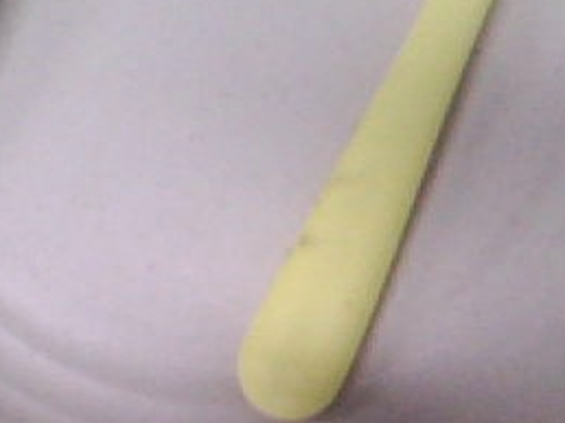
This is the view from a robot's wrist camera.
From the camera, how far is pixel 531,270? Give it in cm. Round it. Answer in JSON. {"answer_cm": 23}
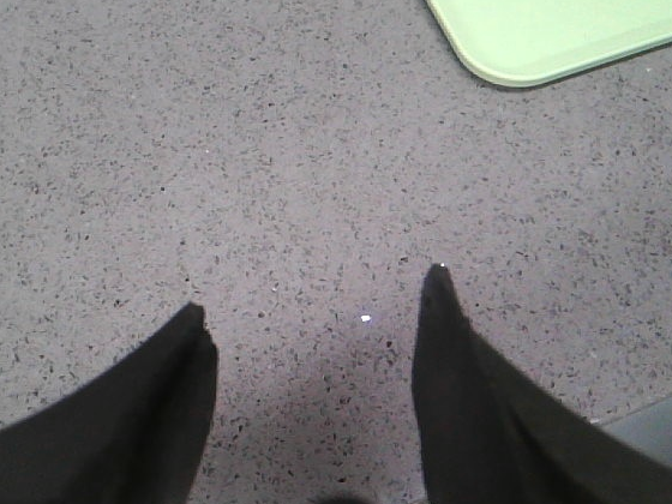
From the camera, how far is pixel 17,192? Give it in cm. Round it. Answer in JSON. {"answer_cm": 30}
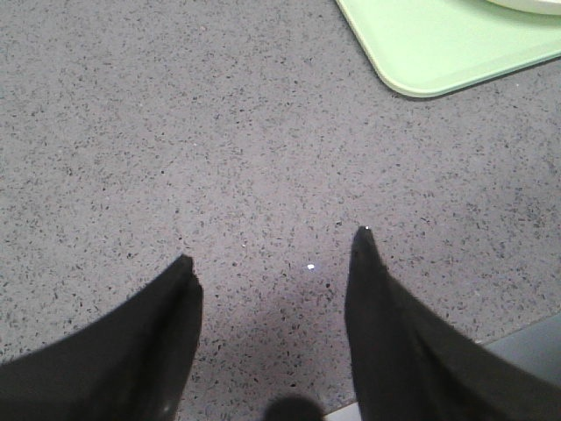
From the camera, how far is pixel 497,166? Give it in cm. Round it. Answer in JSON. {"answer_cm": 29}
